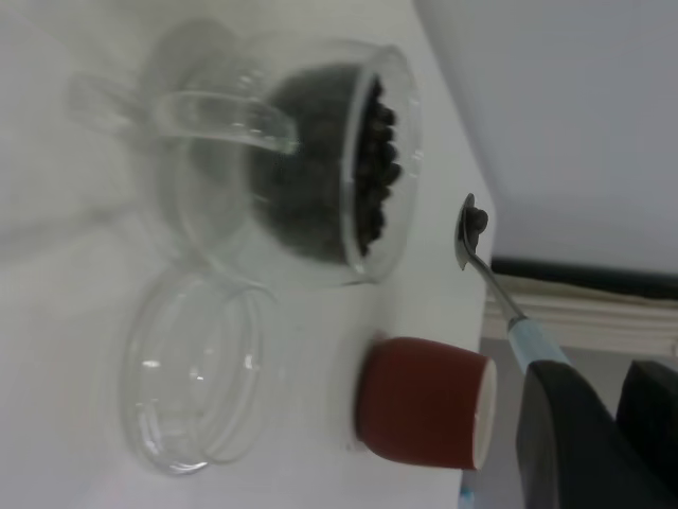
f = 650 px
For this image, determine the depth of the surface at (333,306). 416 millimeters.
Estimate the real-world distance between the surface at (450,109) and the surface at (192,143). 456 millimeters.
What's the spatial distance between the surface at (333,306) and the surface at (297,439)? 85 millimeters.
